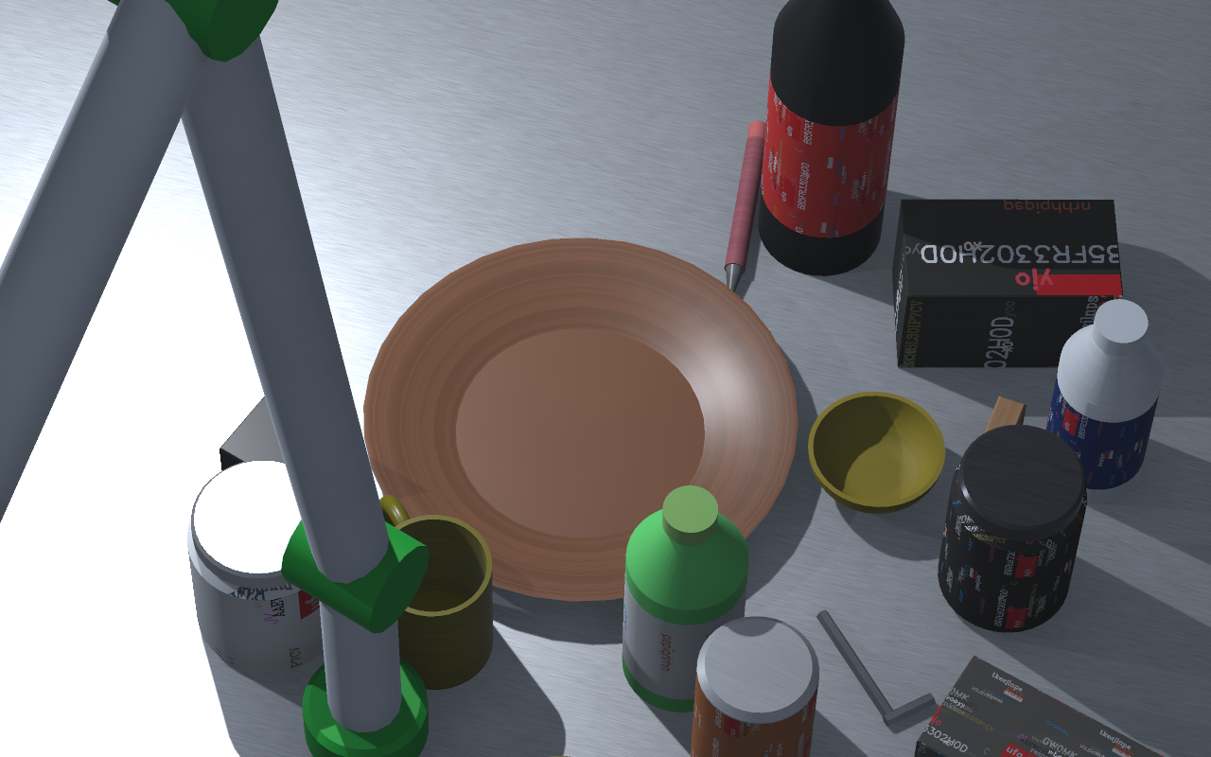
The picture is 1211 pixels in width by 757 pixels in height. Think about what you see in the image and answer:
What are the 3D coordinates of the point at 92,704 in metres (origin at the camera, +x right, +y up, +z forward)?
(-0.291, -0.185, 2.283)

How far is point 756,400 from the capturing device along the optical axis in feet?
7.83

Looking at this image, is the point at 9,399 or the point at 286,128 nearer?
the point at 9,399

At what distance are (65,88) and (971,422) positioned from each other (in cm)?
60.8

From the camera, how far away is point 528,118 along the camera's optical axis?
8.270 ft

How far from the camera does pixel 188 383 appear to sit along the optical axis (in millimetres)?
2406

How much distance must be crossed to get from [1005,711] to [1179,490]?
0.765 ft

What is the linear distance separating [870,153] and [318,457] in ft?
1.72

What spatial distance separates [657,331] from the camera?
242.3 centimetres

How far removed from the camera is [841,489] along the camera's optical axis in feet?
7.76

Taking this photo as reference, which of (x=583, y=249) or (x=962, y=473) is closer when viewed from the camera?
(x=962, y=473)

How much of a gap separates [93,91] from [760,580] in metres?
0.83

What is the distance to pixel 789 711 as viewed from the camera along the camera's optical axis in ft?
7.06

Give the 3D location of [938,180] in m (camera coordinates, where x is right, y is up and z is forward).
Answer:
(0.206, 0.123, 2.499)

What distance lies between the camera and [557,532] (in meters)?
2.35

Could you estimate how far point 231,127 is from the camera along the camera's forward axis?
1.69m

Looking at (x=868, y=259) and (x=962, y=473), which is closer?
(x=962, y=473)
